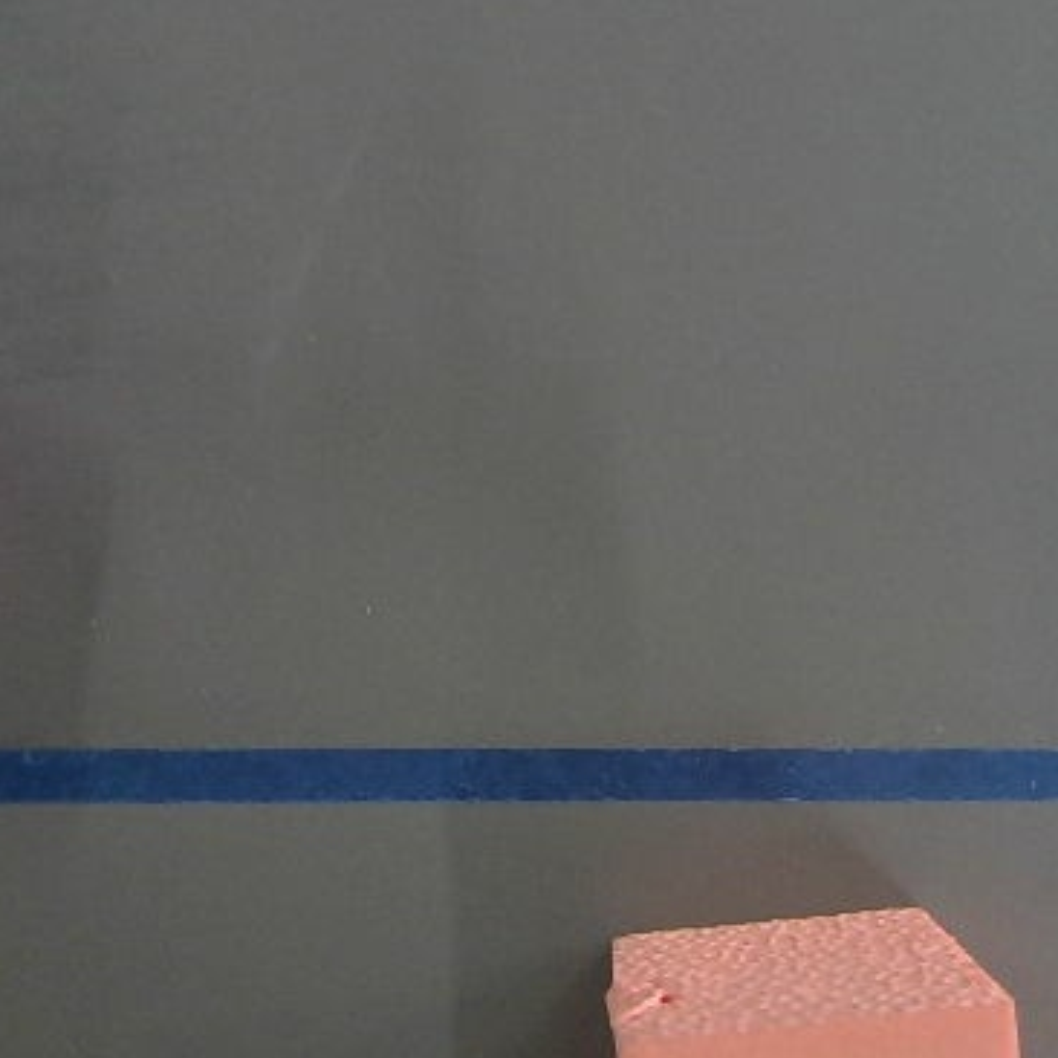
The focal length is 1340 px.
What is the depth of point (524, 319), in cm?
26.4
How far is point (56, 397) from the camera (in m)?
0.255
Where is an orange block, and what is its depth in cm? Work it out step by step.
Location: (865, 1018)
Opposite edges: (611, 1017), (1016, 1017)
Size in the image = 1016 − 611 = 405 px
Real size ≈ 6.0 cm
Depth = focal length × real size / size in the image = 1340 × 6.0 / 405 = 19.9 cm
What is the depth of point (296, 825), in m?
0.249
